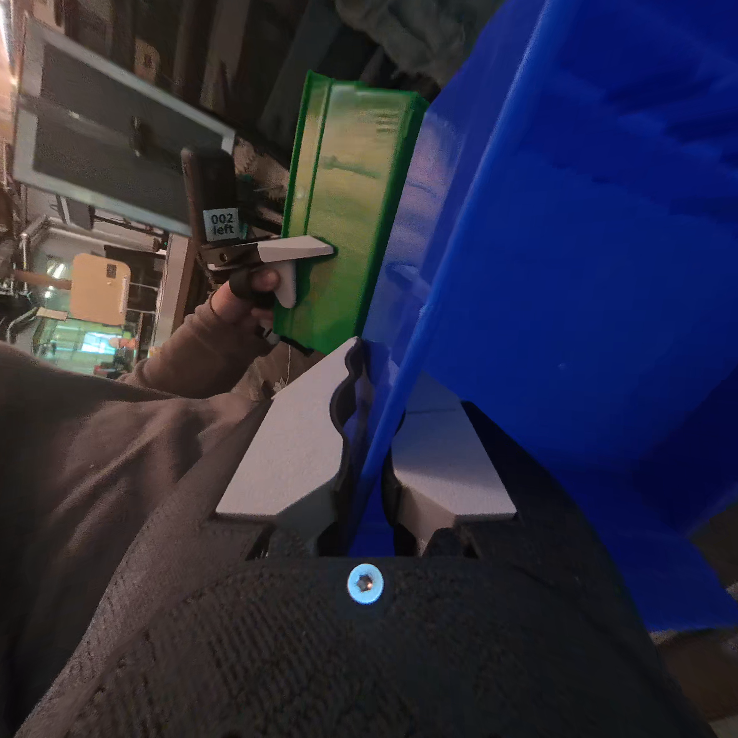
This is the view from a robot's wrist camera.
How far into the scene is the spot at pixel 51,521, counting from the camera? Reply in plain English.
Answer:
The spot at pixel 51,521 appears at a camera distance of 8.6 inches.
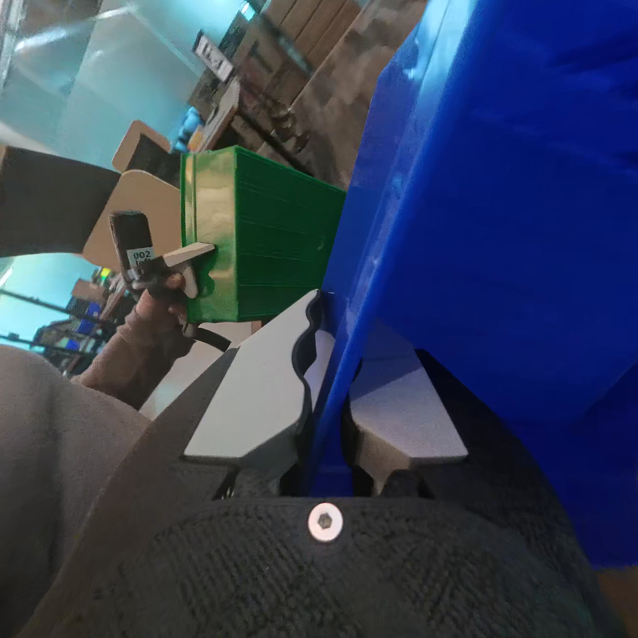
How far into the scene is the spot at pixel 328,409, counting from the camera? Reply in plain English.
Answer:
The spot at pixel 328,409 appears at a camera distance of 3.4 inches.
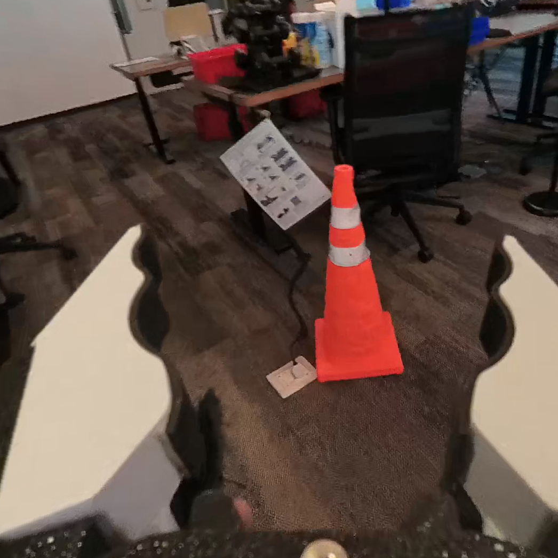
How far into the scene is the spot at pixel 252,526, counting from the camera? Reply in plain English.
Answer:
The spot at pixel 252,526 appears at a camera distance of 44.5 inches.
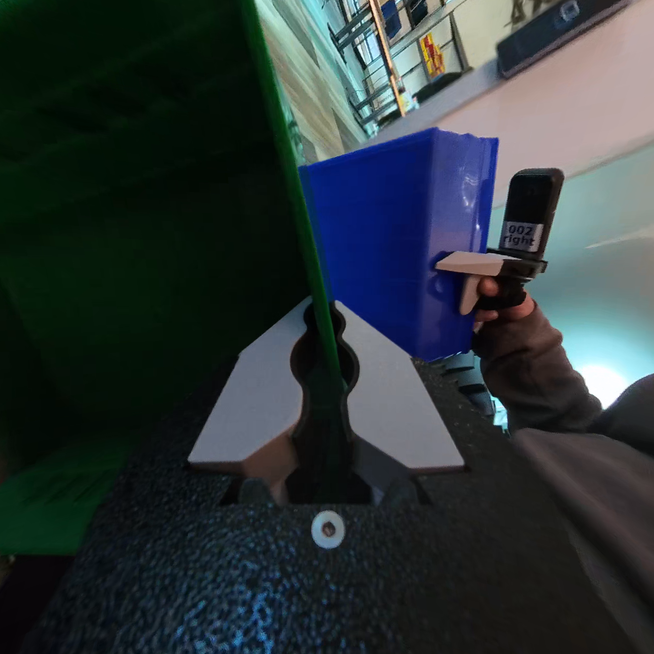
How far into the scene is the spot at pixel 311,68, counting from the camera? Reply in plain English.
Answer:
The spot at pixel 311,68 appears at a camera distance of 128.0 inches.
